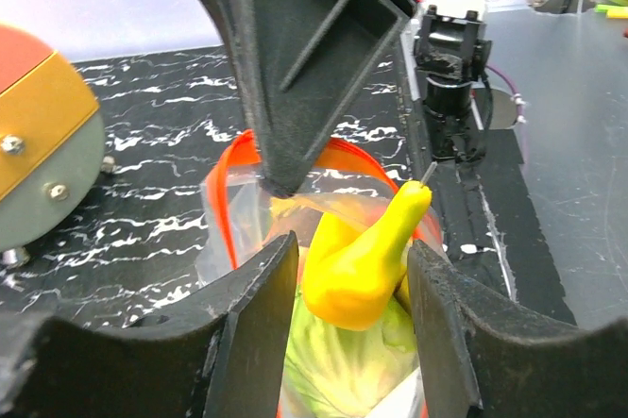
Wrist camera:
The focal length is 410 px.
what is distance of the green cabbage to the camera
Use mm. 174
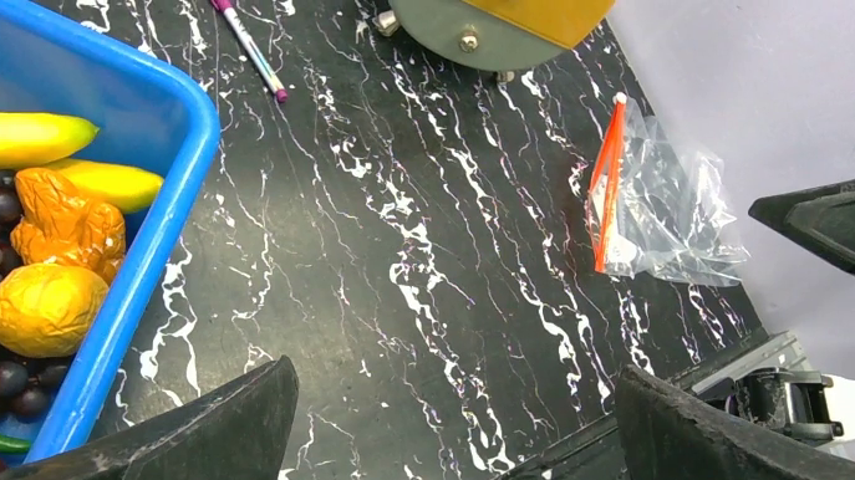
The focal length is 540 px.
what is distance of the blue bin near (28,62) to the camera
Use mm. 313
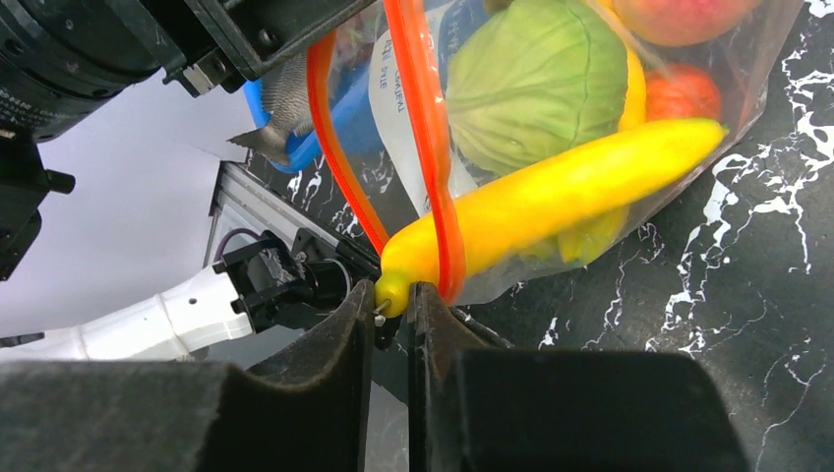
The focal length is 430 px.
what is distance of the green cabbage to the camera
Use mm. 207
